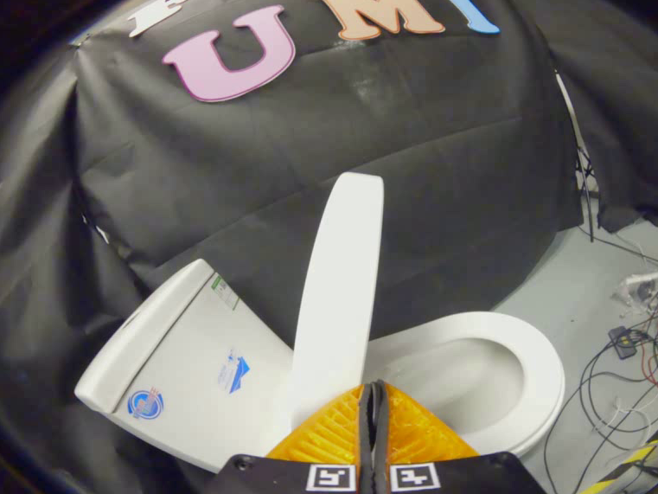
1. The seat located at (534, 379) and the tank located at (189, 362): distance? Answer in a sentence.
Taking depth into account, the seat located at (534, 379) and the tank located at (189, 362) are 44.8 centimetres apart.
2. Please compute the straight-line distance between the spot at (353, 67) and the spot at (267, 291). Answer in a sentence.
Between the spot at (353, 67) and the spot at (267, 291), the distance is 66.0 centimetres.
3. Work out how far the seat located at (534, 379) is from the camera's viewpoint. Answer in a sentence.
The distance from the camera to the seat located at (534, 379) comes out to 24.8 centimetres.
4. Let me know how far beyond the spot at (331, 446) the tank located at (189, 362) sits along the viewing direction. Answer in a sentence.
The front-to-back separation from the spot at (331, 446) back to the tank located at (189, 362) is 23.4 centimetres.
